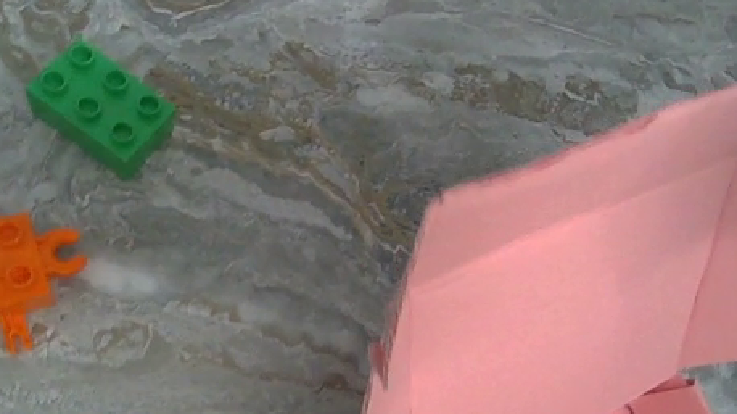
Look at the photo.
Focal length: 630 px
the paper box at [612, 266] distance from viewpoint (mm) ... 203
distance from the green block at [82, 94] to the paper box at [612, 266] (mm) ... 205
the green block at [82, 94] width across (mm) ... 35
